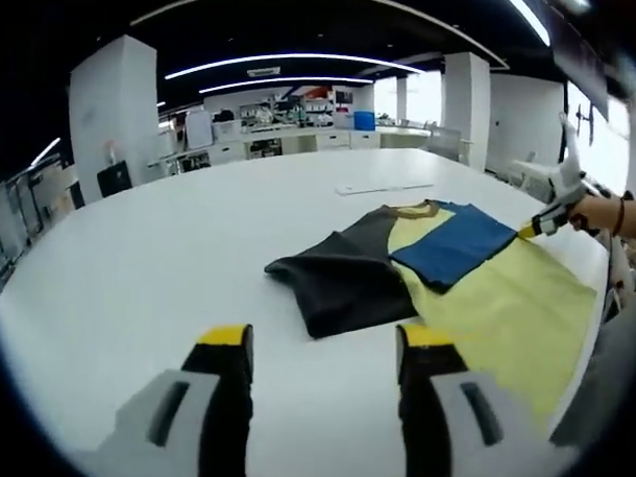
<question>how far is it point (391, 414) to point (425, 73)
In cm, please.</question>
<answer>629.7 cm</answer>
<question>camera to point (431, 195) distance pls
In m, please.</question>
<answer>0.495 m</answer>
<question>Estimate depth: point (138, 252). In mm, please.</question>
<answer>347 mm</answer>
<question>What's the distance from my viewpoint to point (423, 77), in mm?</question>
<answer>4018 mm</answer>
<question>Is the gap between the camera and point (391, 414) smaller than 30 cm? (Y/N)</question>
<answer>Y</answer>
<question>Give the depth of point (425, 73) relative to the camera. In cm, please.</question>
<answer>388.2 cm</answer>
